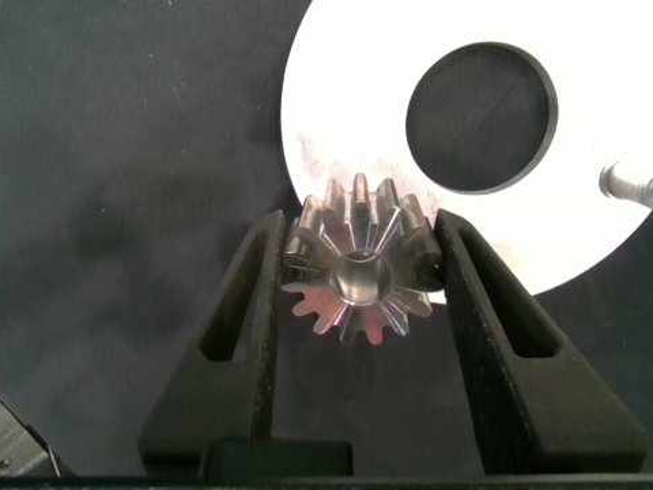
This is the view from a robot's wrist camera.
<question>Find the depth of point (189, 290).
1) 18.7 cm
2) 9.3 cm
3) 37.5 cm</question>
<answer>1</answer>
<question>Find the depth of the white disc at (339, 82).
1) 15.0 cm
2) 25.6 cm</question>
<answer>1</answer>
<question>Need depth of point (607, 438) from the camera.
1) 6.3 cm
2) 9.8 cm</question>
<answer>1</answer>
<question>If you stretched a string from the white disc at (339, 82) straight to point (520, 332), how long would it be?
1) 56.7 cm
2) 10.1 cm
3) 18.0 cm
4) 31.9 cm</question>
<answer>2</answer>
